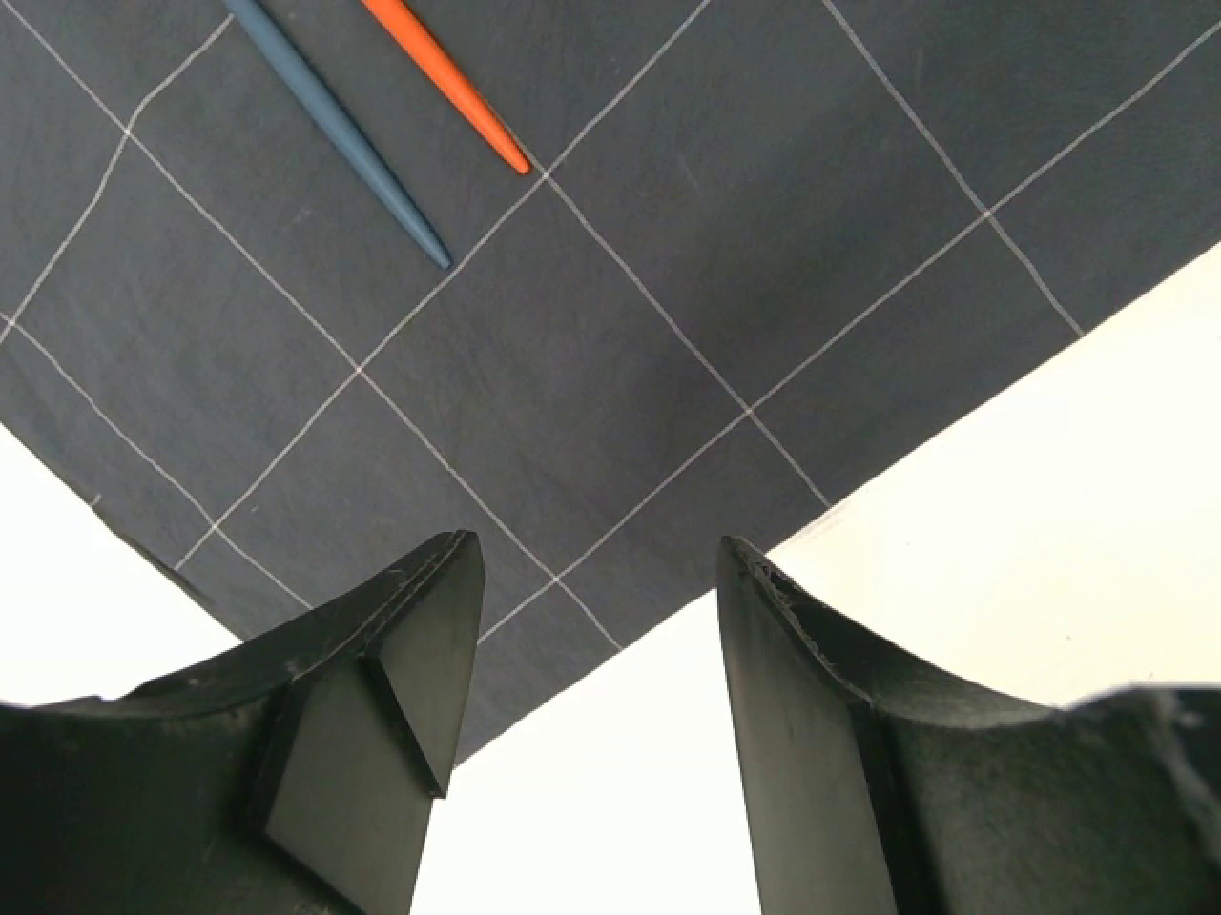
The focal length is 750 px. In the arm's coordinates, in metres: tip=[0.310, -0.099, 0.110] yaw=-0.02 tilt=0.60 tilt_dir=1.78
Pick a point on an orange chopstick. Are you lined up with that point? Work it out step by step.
Orange chopstick: at (434, 58)
Spot straight below the gripper: (653, 425)
Gap right in the picture ~ -0.065 m
Gap up in the picture ~ 0.108 m
Picture right, in the arm's axes = (cos(yaw), sin(yaw)) = (cos(-0.02), sin(-0.02)) = (1.000, -0.020)
Picture up, in the arm's axes = (-sin(yaw), cos(yaw)) = (0.020, 1.000)
Move = gap right * picture right + gap up * picture up = -0.065 * (1.000, -0.020) + 0.108 * (0.020, 1.000) = (-0.063, 0.109) m
New position = tip + move = (0.310, -0.099) + (-0.063, 0.109) = (0.247, 0.010) m
Length of the move = sqrt((-0.063)**2 + 0.109**2) = 0.126 m
Lined up (within 0.02 m)? 0.126 >= 0.02, so no
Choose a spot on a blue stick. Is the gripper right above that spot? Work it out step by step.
Blue stick: at (264, 33)
Spot straight below the gripper: (653, 425)
Gap right in the picture ~ -0.116 m
Gap up in the picture ~ 0.116 m
Picture right, in the arm's axes = (cos(yaw), sin(yaw)) = (cos(-0.02), sin(-0.02)) = (1.000, -0.020)
Picture up, in the arm's axes = (-sin(yaw), cos(yaw)) = (0.020, 1.000)
Move = gap right * picture right + gap up * picture up = -0.116 * (1.000, -0.020) + 0.116 * (0.020, 1.000) = (-0.114, 0.118) m
New position = tip + move = (0.310, -0.099) + (-0.114, 0.118) = (0.196, 0.019) m
Length of the move = sqrt((-0.114)**2 + 0.118**2) = 0.164 m
Lined up (within 0.02 m)? 0.164 >= 0.02, so no
